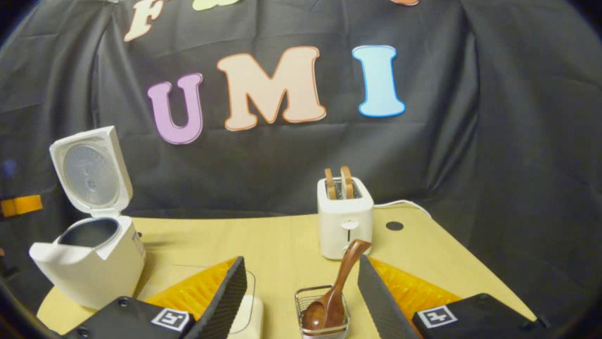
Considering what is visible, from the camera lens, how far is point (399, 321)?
6.6 cm

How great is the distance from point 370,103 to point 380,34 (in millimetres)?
327

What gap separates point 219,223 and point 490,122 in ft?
3.599

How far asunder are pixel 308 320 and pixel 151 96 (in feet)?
3.235

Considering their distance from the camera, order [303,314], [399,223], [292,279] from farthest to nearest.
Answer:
1. [399,223]
2. [292,279]
3. [303,314]

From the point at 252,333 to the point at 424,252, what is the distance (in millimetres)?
463

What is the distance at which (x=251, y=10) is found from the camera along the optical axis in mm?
648

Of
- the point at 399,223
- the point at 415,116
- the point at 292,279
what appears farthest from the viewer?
the point at 415,116

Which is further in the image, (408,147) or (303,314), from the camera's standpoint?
(408,147)

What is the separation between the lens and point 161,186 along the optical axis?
82.5cm

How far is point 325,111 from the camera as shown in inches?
29.93

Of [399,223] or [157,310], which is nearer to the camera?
[157,310]

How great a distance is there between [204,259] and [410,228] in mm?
601

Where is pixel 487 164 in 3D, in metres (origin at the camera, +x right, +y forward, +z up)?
(0.732, 0.661, 0.022)

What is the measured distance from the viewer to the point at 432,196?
2.575ft

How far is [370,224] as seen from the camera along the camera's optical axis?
1.575 ft

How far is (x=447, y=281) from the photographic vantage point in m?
0.361

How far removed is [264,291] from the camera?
413 millimetres

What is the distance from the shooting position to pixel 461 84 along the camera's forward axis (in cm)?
66.3

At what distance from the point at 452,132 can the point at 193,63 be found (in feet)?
3.395

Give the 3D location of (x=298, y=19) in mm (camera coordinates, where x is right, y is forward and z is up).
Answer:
(-10, 671, 643)

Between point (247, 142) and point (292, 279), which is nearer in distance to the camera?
point (292, 279)

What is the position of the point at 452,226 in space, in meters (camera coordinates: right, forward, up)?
(0.652, 0.781, -0.279)
